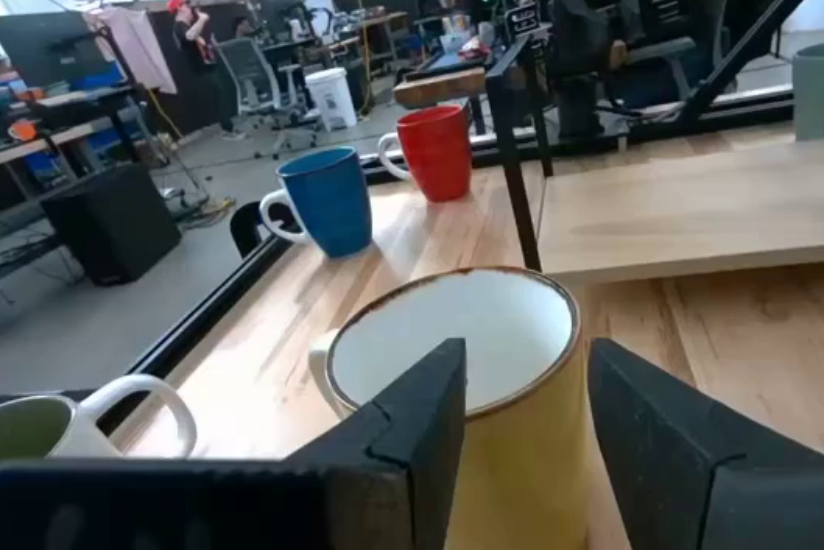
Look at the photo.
Question: Which way should you move, and how far in each direction, so you point directly at the white handle at (136, 384)?
Answer: left: 0.203 metres and down: 0.095 metres

Question: Along the approach direction, how far must the gripper still advance to reach the white handle at (136, 384)?
Answer: about 0.139 metres

